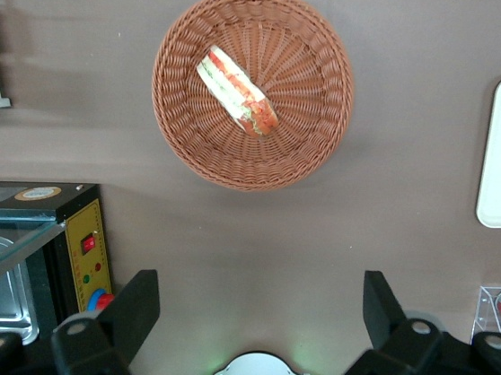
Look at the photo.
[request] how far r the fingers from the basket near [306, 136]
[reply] 41.0 centimetres
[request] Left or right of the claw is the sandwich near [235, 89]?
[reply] Left
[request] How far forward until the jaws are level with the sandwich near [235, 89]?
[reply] 31.4 centimetres
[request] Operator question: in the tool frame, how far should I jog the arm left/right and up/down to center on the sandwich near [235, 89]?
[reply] 5.7 centimetres to the left, 10.0 centimetres up
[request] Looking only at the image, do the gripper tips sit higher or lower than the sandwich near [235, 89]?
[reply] Lower
